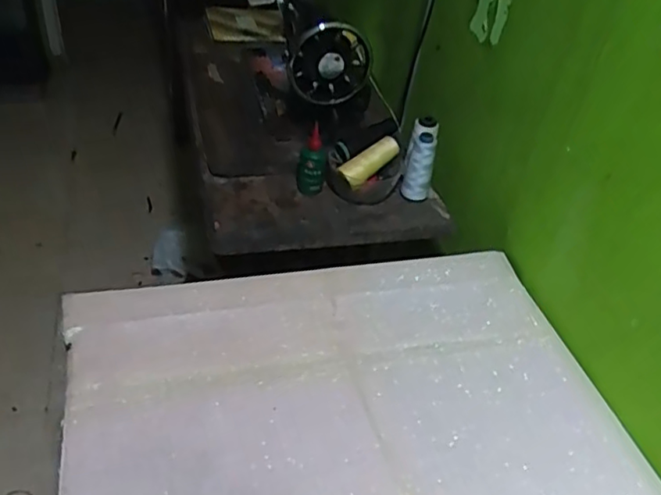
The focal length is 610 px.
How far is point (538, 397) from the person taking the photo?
73.1 centimetres

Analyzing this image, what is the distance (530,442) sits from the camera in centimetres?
68.8

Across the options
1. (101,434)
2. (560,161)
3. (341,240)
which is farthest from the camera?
(341,240)

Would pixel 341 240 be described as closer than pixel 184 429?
No

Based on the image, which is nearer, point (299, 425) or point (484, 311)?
point (299, 425)

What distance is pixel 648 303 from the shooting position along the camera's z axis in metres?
0.666

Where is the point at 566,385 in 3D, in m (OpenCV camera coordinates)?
(0.287, 0.168, 0.742)

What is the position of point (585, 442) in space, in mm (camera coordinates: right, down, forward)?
(288, 220, 689)

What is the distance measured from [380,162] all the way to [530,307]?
347 millimetres

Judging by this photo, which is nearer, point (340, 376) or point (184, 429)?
point (184, 429)

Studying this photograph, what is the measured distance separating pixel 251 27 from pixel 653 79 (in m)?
1.151

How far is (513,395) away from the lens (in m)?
0.732

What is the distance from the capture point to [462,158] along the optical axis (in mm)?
1049

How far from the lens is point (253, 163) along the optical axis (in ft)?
3.555

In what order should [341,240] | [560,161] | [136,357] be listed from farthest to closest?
1. [341,240]
2. [560,161]
3. [136,357]

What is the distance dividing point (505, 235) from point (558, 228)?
0.129m

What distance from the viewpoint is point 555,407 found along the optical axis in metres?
0.720

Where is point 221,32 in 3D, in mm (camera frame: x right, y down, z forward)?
(-271, -536, 1517)

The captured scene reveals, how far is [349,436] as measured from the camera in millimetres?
668

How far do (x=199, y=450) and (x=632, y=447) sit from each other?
0.475 m

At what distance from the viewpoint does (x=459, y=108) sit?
103.9cm

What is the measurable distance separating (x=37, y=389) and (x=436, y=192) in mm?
1218

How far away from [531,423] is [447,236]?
0.379 meters
